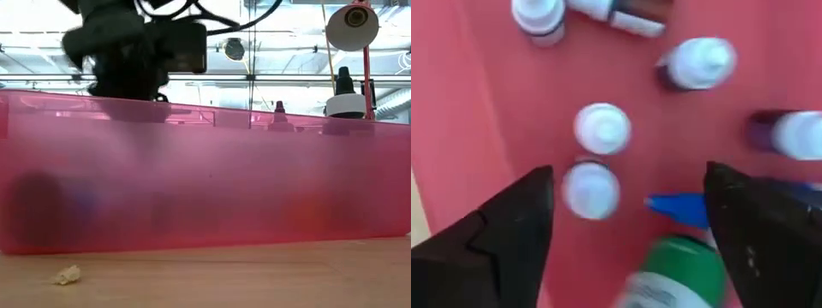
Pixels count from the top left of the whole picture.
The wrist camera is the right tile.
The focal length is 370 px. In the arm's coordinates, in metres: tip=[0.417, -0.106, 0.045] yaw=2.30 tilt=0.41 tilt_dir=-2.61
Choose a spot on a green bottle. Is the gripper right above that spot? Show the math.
Green bottle: pixel (674, 274)
Going straight down, the gripper lands at: (606, 159)
Gap right in the picture ≈ 0.019 m
Gap up in the picture ≈ -0.037 m
Picture right, in the arm's axes = (cos(yaw), sin(yaw)) = (cos(2.30), sin(2.30)) = (-0.666, 0.746)
Picture up, in the arm's axes = (-sin(yaw), cos(yaw)) = (-0.746, -0.666)
Move = gap right × picture right + gap up × picture up = 0.019 × (-0.666, 0.746) + (-0.037) × (-0.746, -0.666) = (0.015, 0.039) m
New position = tip + move = (0.417, -0.106) + (0.015, 0.039) = (0.432, -0.067) m
Length of the move = √(0.015² + 0.039²) = 0.042 m
Lined up (within 0.02 m)? 0.042 ≥ 0.02, so no
